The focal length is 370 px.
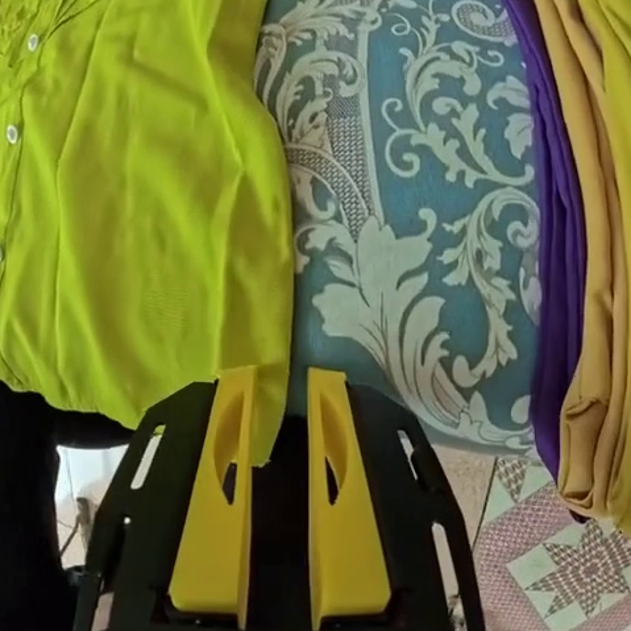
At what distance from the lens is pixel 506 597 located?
66.2 centimetres

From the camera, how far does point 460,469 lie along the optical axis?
72.5 cm

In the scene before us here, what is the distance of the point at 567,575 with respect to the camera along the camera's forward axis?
1.975 feet

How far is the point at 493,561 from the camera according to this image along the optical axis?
0.684m

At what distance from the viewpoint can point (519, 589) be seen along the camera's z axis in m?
0.650

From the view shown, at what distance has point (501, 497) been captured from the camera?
68.5 cm

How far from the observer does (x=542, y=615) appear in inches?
24.25

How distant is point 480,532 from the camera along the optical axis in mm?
701
